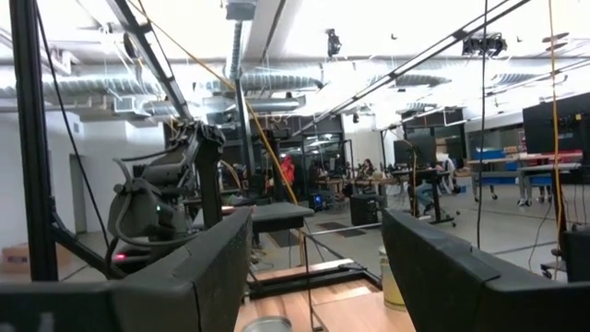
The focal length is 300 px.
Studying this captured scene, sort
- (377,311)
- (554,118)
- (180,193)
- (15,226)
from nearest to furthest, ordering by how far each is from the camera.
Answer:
(180,193) → (377,311) → (554,118) → (15,226)

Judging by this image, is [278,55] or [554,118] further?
[278,55]

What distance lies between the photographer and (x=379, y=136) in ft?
17.362

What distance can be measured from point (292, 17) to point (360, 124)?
94.91 inches

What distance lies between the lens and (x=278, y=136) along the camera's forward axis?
4.925 ft

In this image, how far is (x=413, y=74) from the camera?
4.838 m

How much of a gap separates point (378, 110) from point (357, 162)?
1.002 metres

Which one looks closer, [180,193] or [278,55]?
[180,193]

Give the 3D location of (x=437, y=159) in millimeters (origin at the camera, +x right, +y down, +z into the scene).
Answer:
(2233, -142, 4588)

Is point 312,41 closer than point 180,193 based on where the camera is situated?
No

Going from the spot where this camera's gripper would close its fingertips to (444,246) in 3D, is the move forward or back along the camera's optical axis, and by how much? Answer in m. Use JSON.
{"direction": "back", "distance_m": 0.036}

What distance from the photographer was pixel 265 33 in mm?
3756

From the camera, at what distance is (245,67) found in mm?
4380

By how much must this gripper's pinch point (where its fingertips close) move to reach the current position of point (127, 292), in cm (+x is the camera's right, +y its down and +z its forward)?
(-3.2, -0.2, -7.0)

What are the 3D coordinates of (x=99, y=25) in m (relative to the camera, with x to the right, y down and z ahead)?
(-2.164, -1.600, 3.314)

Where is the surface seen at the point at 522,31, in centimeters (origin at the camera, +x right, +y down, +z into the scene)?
(311.8, -185.1, 401.5)

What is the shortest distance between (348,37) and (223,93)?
2065 mm

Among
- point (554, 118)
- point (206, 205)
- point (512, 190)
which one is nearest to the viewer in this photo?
point (206, 205)

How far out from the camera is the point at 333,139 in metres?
5.396

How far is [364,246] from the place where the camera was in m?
3.479

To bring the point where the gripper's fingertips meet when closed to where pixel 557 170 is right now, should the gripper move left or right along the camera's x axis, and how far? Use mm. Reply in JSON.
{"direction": "right", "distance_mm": 1786}

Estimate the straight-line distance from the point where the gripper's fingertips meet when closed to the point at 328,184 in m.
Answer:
5.334

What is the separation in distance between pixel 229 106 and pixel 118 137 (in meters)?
2.050

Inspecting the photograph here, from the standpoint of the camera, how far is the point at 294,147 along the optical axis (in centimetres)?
547.8

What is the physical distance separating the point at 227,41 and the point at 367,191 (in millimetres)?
3204

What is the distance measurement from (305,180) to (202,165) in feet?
15.397

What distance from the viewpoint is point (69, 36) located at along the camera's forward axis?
336.1 centimetres
